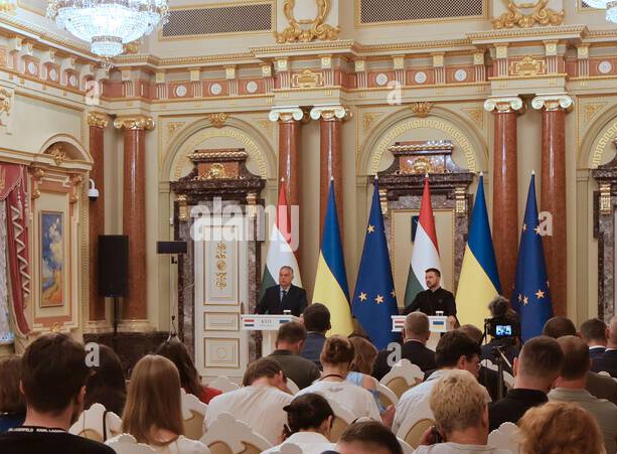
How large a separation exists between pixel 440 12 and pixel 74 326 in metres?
6.30

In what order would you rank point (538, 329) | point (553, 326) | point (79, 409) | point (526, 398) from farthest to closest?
1. point (538, 329)
2. point (553, 326)
3. point (526, 398)
4. point (79, 409)

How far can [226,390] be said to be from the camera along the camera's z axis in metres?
6.44

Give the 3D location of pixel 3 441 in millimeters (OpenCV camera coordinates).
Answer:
(-858, 603, 2897)

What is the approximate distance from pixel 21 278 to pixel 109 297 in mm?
2065

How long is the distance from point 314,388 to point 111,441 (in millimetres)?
1388

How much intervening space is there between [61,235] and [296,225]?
307 cm

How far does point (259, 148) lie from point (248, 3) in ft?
6.48

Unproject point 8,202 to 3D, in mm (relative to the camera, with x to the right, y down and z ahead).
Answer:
(-3525, -285, 12206)

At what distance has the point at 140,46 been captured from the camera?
14.7m

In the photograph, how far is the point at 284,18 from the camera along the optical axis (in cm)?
1417

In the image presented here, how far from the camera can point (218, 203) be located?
14556 mm

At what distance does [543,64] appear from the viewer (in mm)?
13393

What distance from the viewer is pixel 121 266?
14.0 meters

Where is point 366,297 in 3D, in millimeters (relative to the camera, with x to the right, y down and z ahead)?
(692, 845, 12611)

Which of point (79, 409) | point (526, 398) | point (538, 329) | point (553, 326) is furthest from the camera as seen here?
point (538, 329)

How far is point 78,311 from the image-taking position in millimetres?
13804

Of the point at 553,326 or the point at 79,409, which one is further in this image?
the point at 553,326

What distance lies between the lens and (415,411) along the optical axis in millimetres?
4949

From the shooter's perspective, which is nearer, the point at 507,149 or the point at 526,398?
the point at 526,398

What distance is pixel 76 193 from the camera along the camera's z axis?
13.9m

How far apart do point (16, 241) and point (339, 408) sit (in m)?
8.25

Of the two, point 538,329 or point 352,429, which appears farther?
point 538,329
